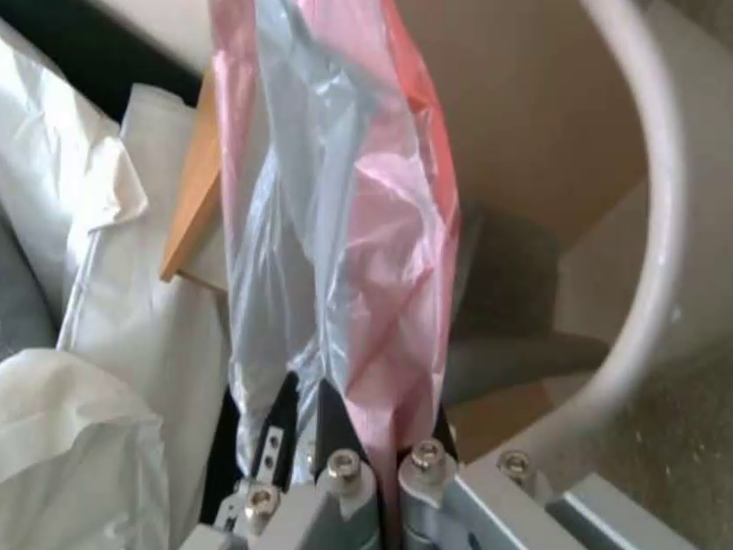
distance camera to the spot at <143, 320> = 549 mm
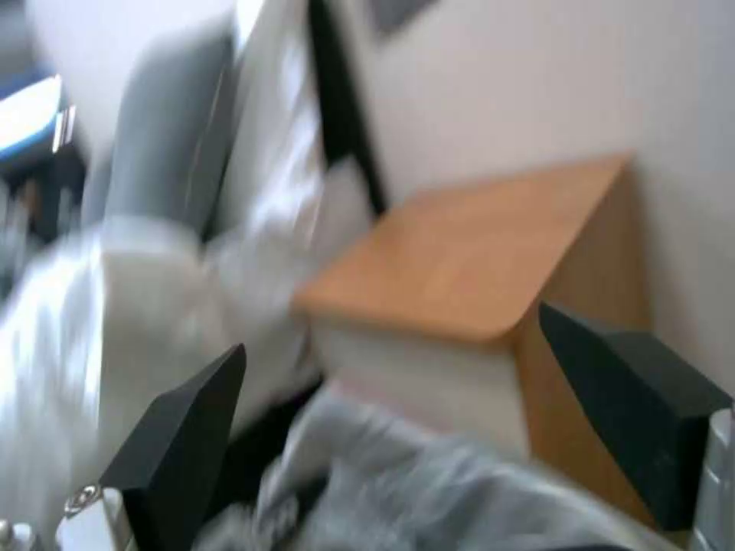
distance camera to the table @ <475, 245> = 474 mm
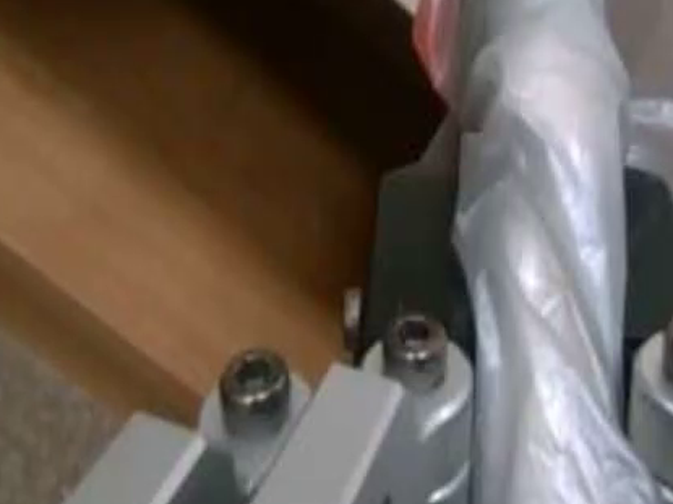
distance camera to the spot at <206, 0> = 541 mm
